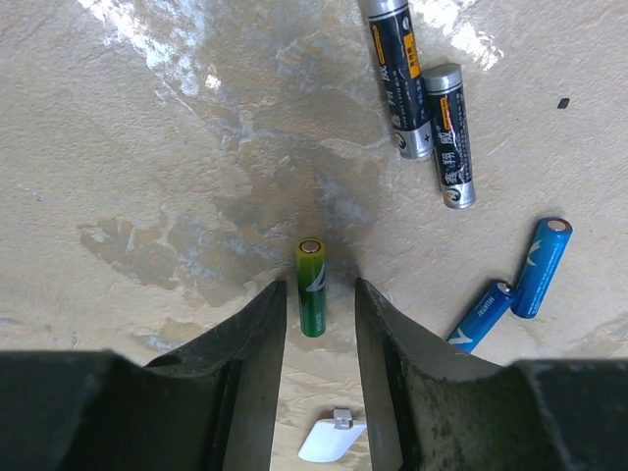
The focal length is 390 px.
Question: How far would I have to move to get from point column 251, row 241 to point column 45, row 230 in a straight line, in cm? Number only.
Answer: 6.9

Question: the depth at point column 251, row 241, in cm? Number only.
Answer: 13.6

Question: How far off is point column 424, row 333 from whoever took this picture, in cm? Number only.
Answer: 9.2

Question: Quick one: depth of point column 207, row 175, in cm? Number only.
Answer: 12.0

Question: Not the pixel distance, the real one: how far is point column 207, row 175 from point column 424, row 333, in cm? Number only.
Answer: 7.8

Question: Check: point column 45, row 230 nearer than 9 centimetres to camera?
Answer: no

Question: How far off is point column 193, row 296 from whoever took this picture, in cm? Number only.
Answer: 15.1

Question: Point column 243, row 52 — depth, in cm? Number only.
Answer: 9.9

